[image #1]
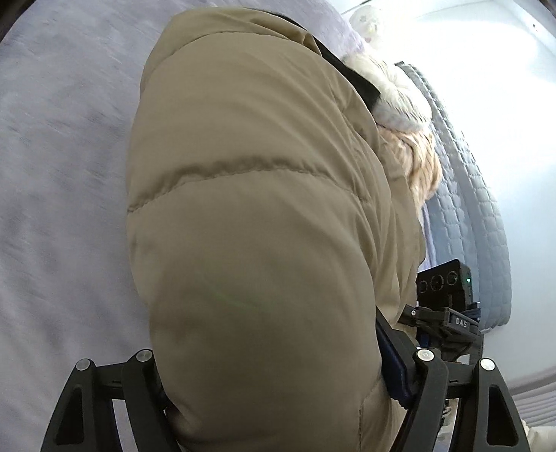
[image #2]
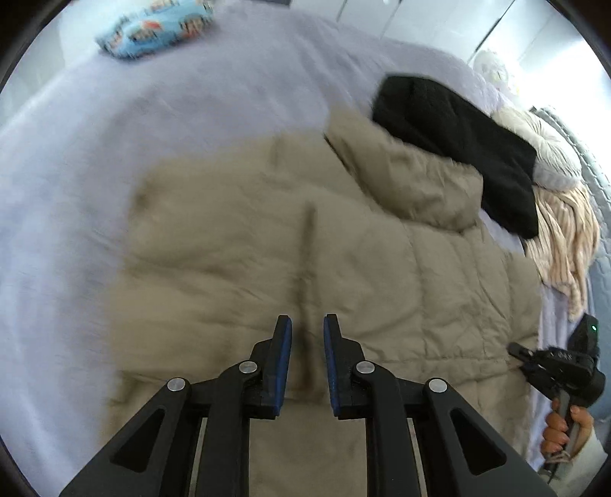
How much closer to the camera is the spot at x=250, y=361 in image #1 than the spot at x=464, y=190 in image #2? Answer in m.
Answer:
0.19m
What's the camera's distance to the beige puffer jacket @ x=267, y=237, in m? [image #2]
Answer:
Approx. 0.16m
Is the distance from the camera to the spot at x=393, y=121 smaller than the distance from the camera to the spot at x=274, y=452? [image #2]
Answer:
No
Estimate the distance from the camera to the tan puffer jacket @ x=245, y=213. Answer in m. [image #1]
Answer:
Approx. 0.07m
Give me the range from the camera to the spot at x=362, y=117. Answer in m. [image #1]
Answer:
Approx. 0.16m
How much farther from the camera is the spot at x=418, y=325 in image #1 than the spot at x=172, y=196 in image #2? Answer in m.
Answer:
0.03m
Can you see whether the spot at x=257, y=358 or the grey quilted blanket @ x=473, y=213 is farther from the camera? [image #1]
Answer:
The grey quilted blanket @ x=473, y=213
